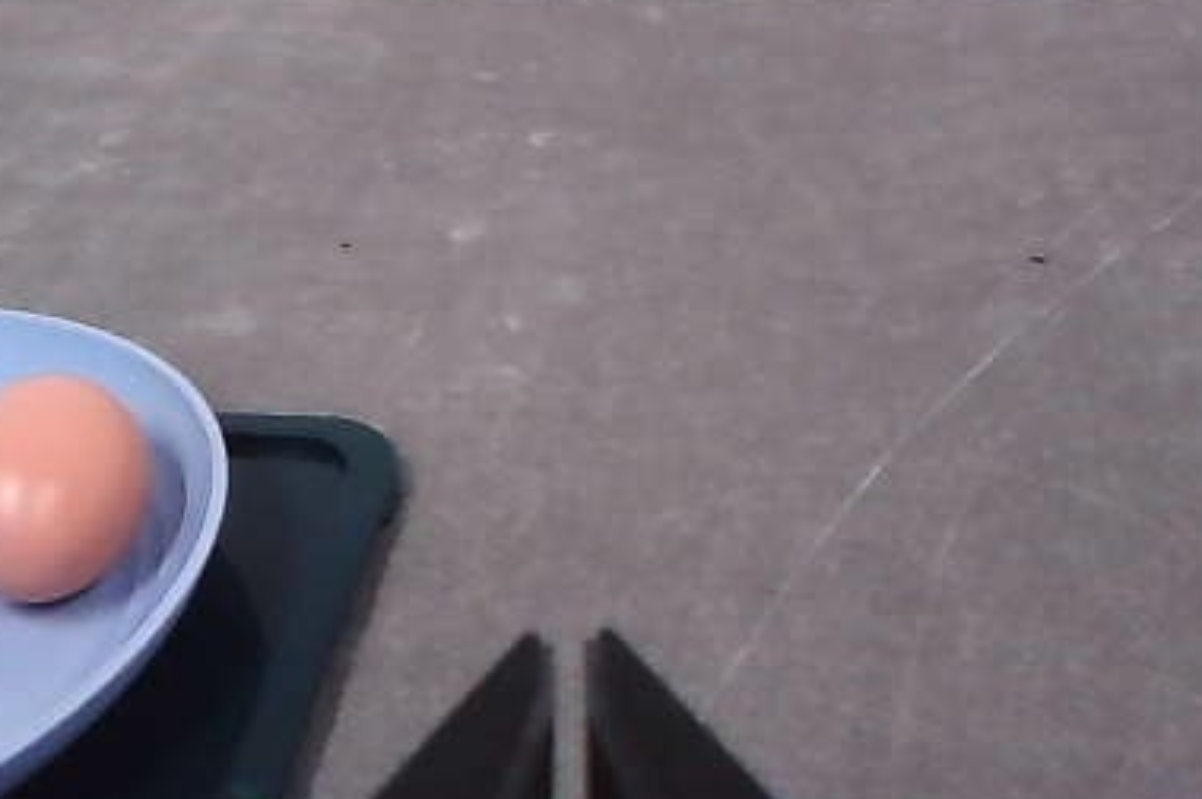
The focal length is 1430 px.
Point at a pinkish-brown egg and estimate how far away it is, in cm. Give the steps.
Location: (45, 464)
Edges: (42, 375), (42, 600)
Span in the image = 600 - 375 = 225 px
True span ~ 5.0 cm
Depth = focal length * true span / span in the image = 1430 * 5.0 / 225 = 31.8 cm
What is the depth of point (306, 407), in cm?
39.1
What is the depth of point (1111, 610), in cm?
31.7
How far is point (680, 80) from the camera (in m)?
0.599
